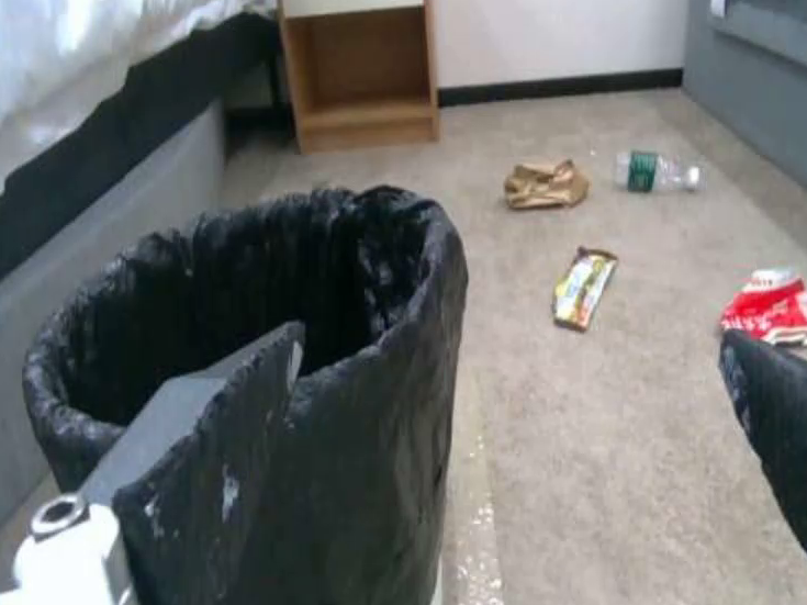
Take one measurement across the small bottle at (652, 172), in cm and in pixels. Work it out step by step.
Actual span ~ 17.4 cm
Opposite edges: (616, 169), (700, 178)
Apparent span = sqrt((700 - 616)**2 + (178 - 169)**2) = 84 px
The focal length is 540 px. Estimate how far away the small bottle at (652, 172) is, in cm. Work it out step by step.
Distance = focal length * actual span / apparent span = 540 * 17.4 / 84 = 111.9 cm
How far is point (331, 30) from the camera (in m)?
1.605
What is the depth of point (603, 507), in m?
0.568
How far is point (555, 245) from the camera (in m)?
1.005
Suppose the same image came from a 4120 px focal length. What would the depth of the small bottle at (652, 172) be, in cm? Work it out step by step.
Distance = focal length * actual span / apparent span = 4120 * 17.4 / 84 = 853.4 cm
